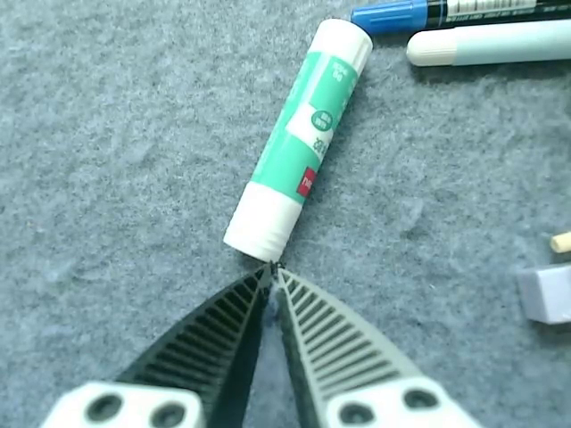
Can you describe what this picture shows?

A black-fingered gripper points at a green and white glue stick on a grey felt-like surface, with pens or markers and a partly visible pale block near the edges.

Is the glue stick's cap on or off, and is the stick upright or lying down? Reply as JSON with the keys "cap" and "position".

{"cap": "on", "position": "lying down"}

Give me the depth of the glue stick near (x=303, y=152). Tell me briefly.

0.125 m, roughly.

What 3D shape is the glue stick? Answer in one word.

Cylinder

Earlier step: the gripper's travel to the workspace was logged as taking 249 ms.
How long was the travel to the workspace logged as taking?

249 ms

